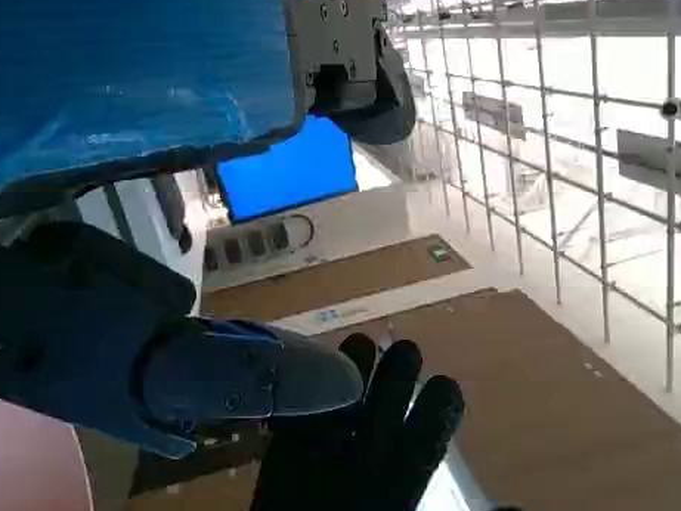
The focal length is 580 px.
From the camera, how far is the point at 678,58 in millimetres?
2649

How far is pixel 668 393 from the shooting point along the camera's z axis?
2776 millimetres

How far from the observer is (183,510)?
233.6 centimetres

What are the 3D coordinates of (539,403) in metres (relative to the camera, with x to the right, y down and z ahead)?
(0.929, 0.694, 2.775)

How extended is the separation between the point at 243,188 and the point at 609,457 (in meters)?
1.930

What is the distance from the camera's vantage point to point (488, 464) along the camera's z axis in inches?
98.42

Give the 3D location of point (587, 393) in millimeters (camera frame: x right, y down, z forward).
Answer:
(1151, 646, 2786)

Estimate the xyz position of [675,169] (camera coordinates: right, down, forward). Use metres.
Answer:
(1.628, -0.422, 2.888)

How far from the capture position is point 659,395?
277.4 centimetres

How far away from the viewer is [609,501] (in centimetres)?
223.7

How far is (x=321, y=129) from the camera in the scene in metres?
1.419

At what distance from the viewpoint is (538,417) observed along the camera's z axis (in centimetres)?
269.5

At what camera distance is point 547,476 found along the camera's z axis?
2.389m
